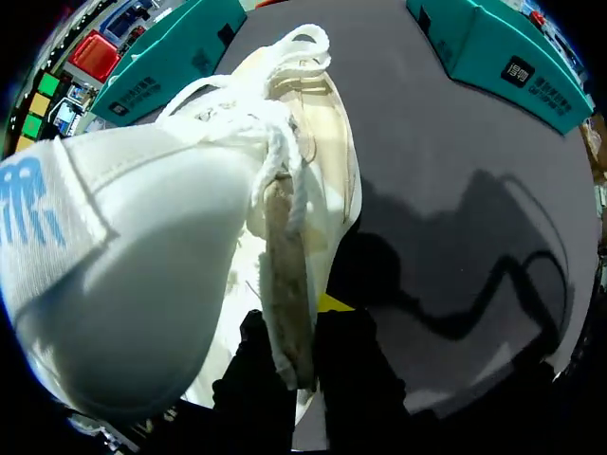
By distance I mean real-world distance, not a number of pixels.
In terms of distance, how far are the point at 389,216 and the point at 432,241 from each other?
0.175ft

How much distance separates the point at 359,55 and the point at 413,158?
0.181 meters

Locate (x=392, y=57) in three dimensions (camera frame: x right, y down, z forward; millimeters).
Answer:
(124, -236, 205)

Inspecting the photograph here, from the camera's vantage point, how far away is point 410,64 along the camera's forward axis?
0.198 metres

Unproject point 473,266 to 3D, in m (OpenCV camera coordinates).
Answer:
(0.178, 0.052, 0.157)

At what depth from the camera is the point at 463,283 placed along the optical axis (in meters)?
0.158

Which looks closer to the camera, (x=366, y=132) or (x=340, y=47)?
(x=366, y=132)

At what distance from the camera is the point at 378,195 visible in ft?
0.623

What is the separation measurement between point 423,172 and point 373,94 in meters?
0.114

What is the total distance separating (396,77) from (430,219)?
191 mm

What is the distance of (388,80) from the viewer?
202 mm

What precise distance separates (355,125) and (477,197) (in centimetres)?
16.3

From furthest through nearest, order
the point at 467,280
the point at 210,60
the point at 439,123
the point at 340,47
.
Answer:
the point at 210,60
the point at 340,47
the point at 439,123
the point at 467,280

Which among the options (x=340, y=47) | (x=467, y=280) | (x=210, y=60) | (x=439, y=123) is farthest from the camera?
(x=210, y=60)

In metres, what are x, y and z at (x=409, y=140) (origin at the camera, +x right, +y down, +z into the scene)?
(0.111, -0.085, 0.189)

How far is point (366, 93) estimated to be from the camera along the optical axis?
0.206 m

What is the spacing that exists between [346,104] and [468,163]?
0.160 metres

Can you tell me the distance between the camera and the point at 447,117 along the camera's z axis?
0.594ft

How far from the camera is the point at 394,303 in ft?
0.569

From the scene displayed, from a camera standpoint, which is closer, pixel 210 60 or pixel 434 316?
pixel 434 316

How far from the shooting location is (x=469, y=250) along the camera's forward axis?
16.1 cm

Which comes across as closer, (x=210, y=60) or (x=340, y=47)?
(x=340, y=47)

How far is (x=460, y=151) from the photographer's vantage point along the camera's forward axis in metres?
0.174
